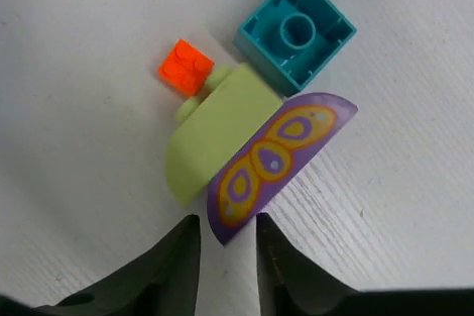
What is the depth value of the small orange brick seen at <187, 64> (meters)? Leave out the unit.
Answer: 0.148
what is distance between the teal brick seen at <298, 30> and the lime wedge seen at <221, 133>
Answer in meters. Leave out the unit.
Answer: 0.057
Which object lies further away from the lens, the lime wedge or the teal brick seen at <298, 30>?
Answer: teal brick
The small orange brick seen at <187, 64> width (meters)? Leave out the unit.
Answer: 0.016
